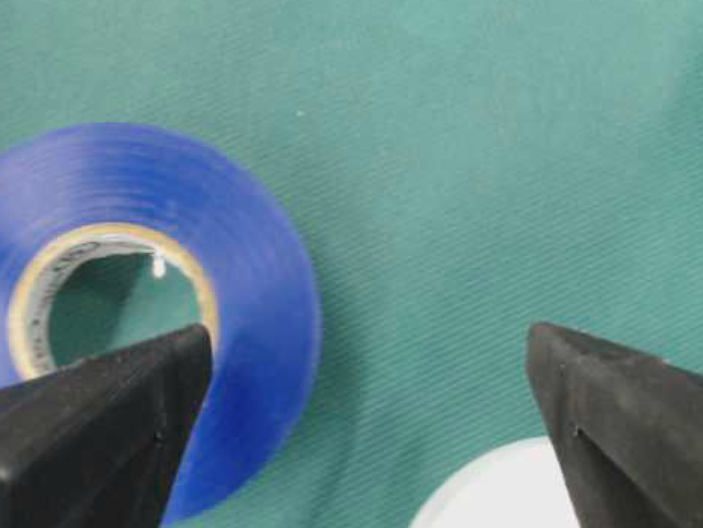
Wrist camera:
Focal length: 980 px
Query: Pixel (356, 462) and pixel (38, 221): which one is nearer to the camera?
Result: pixel (38, 221)
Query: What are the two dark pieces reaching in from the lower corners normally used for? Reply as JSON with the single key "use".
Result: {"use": "gripping and holding objects"}
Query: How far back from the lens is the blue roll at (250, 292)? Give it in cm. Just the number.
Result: 16.8
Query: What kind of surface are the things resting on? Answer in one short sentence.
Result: They are resting on a plain teal-green surface.
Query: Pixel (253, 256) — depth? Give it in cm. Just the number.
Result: 16.9
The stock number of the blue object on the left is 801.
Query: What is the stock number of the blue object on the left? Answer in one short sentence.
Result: Its stock number is 801.
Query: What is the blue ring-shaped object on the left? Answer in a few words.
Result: A roll of tape
